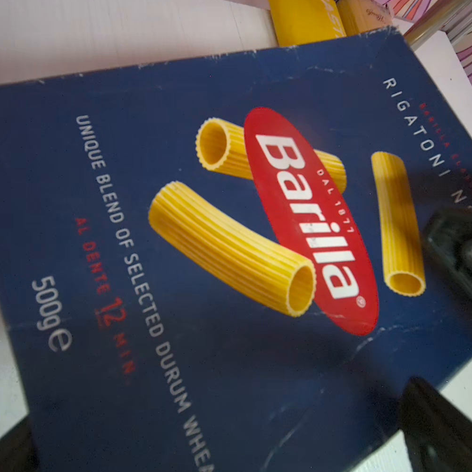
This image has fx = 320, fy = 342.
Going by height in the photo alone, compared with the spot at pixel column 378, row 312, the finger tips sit lower.
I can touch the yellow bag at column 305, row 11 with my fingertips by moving 6.6 cm to the right, 11.7 cm up and 28.4 cm forward.
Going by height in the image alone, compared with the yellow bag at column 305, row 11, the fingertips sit lower.
